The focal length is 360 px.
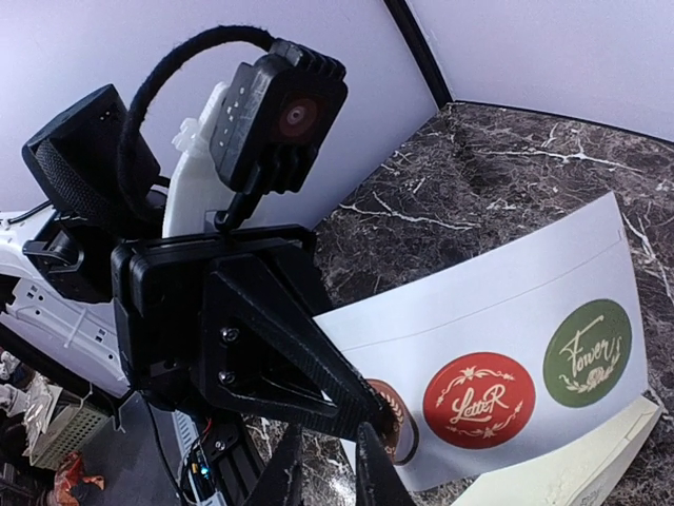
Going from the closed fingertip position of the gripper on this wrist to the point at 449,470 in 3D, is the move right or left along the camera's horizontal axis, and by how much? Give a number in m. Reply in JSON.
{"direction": "right", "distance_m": 0.037}

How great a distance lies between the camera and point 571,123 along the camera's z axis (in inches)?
18.96

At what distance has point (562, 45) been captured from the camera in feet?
1.382

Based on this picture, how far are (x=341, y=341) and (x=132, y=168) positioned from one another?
95 mm

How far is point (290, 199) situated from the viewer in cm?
67.7

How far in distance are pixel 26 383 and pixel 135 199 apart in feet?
4.046

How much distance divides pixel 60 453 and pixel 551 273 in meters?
0.942

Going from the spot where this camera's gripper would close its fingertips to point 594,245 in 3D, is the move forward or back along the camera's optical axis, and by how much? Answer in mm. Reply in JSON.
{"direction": "back", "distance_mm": 18}

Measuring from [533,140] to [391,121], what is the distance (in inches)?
12.43

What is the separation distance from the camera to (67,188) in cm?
14.2

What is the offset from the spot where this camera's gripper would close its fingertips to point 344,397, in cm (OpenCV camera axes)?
(0.5, -0.7, 1.4)

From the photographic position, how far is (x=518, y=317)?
3.26 inches

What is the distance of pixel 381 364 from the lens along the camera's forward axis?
0.343 ft

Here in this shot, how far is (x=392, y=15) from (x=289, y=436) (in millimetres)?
796

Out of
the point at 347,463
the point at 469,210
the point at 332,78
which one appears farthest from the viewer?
the point at 469,210

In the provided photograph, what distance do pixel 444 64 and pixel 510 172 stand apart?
34.6 cm

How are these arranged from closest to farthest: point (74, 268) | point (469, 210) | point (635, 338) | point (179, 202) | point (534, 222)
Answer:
point (635, 338)
point (179, 202)
point (74, 268)
point (534, 222)
point (469, 210)

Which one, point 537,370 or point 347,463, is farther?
point 347,463

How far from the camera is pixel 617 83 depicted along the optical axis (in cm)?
38.3

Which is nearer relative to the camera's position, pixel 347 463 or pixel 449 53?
pixel 347 463

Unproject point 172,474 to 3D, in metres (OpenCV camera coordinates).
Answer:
(-0.240, 0.342, 0.453)

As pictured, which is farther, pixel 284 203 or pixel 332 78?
pixel 284 203

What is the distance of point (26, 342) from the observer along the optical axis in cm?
51.3

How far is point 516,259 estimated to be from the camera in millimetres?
83

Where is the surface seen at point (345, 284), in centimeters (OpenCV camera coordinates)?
(2.8, 4.5, 53.8)

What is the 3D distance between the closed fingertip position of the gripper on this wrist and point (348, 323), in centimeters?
3.6

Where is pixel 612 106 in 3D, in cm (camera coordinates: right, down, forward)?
(45.5, -23.4, 41.8)
